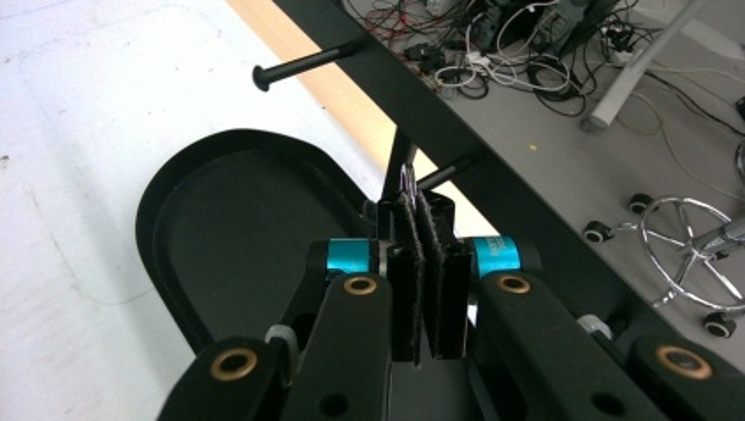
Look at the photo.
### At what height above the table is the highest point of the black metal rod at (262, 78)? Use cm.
18.8 cm

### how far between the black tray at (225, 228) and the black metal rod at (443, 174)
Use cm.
22.2 cm

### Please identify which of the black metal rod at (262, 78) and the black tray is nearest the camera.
the black metal rod

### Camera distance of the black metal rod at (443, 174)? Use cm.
12.9 cm

